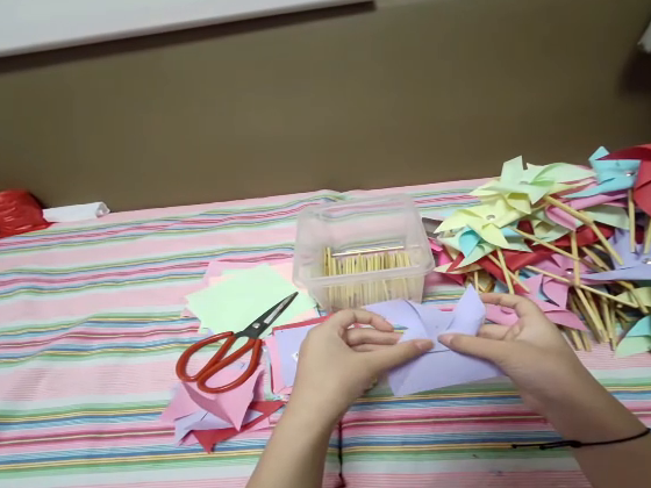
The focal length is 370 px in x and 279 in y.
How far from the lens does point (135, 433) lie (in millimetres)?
365

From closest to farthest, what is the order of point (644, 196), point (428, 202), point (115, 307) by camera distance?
point (644, 196) → point (115, 307) → point (428, 202)

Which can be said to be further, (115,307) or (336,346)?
(115,307)

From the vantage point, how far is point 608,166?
1.392 feet

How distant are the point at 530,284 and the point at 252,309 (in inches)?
14.06

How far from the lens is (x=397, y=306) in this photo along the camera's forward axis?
31.0cm

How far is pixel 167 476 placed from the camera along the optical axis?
1.070ft

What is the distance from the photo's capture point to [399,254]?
57.3 cm

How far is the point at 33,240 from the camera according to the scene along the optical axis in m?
0.815

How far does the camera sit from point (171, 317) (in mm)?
520

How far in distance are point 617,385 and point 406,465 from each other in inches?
9.79

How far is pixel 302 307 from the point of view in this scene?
1.650ft

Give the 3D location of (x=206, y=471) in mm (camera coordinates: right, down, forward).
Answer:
(-120, 301, 327)

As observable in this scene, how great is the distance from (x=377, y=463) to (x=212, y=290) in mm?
372

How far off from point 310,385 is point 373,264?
0.356 metres

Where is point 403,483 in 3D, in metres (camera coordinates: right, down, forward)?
(0.072, 0.292, 0.295)

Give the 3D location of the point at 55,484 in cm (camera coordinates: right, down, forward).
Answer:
(-27.9, 32.8, 33.6)

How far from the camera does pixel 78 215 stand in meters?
0.852

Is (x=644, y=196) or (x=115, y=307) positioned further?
(x=115, y=307)

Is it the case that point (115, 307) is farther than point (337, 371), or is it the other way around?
point (115, 307)

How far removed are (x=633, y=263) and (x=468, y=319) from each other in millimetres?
246

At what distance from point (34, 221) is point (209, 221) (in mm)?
416

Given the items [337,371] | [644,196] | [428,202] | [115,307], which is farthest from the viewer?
[428,202]
